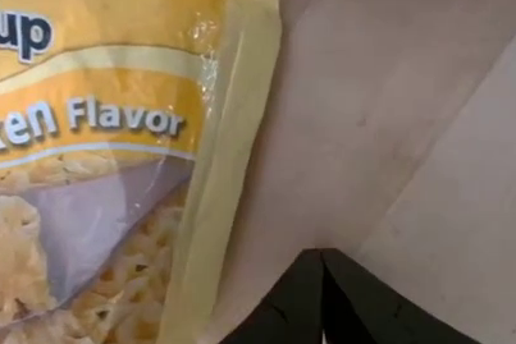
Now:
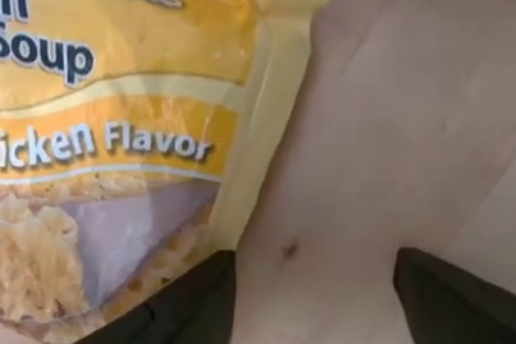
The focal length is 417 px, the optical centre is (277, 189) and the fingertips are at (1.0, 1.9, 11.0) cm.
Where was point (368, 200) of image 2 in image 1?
[297, 197]
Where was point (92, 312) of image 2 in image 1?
[60, 309]
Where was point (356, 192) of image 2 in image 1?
[287, 191]
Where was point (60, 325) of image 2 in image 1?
[22, 327]
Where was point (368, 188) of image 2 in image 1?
[297, 187]
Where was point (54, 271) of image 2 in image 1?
[13, 268]
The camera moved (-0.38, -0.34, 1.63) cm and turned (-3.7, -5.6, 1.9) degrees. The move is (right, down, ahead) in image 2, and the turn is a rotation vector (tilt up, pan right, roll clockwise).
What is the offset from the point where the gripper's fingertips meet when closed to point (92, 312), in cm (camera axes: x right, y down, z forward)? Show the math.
Match in image 1: (60, 309)
Lens distortion: small
Corrected for the turn = (60, 309) rotated by (3.7, 5.6, -1.9) degrees = (116, 282)
Parallax in y = 282 - 312 = -30 px
Pixels from centre = 282 - 189 = 93 px
Depth = (focal length · move down - pixels from centre · move ahead) / parallax = (417 · (-0.34) - 93 · 1.63) / (-30) = (-141.78 - 151.59) / (-30) = -293.37 / (-30) = 9.8 cm
Right of the camera = (x - centre x) · depth / focal length = (92 - 277) · 9.8 / 417 = -4.3 cm
Down from the camera = (y - centre y) · depth / focal length = (312 - 189) · 9.8 / 417 = 2.9 cm
Offset = (right, down, depth) - fingertips = (-4.3, 2.9, 9.8) - (1.0, 1.9, 11.0) = (-5.3, 1.0, -1.2) cm
Between the fingers? no
